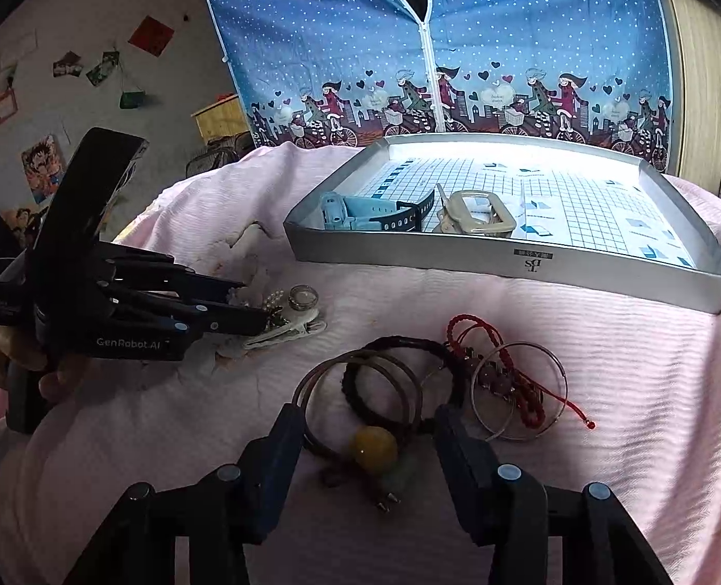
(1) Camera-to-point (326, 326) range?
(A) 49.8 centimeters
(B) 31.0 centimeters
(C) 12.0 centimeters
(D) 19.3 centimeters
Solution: (D)
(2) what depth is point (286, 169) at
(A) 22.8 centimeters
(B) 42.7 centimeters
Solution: (B)
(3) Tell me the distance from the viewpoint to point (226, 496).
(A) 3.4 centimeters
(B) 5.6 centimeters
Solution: (B)
